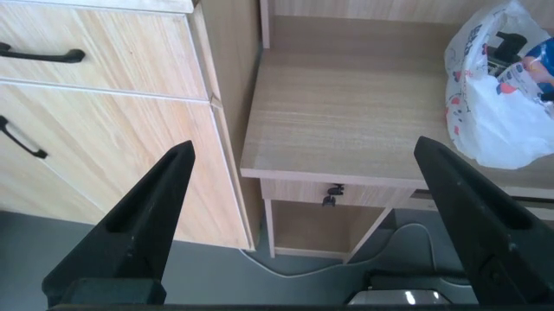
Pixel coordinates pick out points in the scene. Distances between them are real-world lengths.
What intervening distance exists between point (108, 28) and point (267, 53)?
37.0 cm

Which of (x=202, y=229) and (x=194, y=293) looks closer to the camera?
(x=202, y=229)

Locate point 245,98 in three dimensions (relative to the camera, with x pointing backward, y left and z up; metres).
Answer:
(-0.578, 0.061, 0.128)

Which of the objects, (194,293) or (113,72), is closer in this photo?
(113,72)

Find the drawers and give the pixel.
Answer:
(95, 103)

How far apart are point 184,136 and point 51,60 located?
20.5cm

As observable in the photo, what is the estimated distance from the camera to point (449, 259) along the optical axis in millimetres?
1094

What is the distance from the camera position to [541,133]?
1.390ft

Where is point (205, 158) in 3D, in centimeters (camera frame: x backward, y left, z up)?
(-54.7, 13.3, 0.6)

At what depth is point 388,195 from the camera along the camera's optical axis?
55.5 centimetres

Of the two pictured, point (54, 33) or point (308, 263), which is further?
point (308, 263)

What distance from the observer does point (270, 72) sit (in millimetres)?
613

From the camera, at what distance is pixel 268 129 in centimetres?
52.7

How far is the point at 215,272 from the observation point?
1076 millimetres

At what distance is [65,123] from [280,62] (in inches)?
17.00

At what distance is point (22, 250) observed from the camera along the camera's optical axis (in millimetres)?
1148

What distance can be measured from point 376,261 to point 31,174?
1.13 metres

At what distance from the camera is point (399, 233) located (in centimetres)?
114.9
